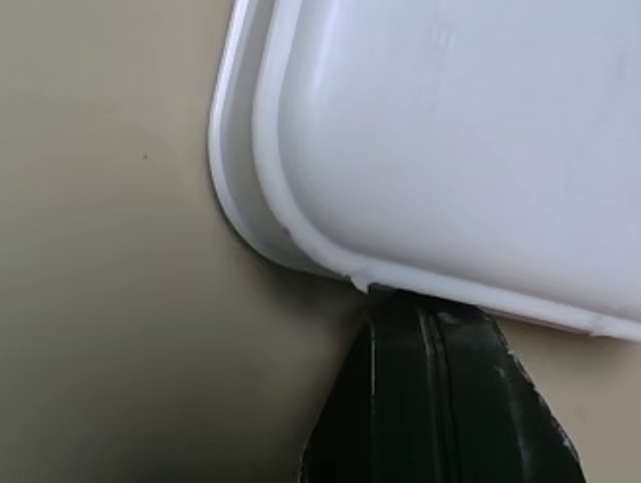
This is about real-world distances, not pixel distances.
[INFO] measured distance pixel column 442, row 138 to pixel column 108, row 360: 5.2 centimetres
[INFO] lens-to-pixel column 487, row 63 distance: 9.8 centimetres
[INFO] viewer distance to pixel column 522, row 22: 10.0 centimetres
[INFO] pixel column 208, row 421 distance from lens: 10.7 centimetres
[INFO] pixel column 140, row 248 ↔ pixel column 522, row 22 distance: 5.8 centimetres
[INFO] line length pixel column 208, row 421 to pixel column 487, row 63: 6.1 centimetres
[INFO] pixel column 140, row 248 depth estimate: 10.4 centimetres
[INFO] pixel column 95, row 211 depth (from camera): 10.2 centimetres
